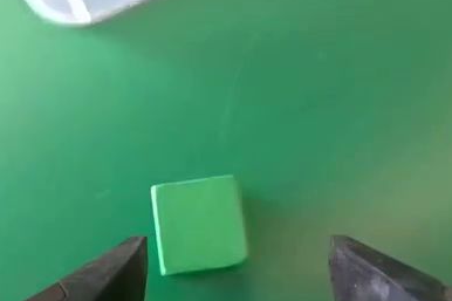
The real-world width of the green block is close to 2.8 cm.
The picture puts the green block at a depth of 12.2 cm.
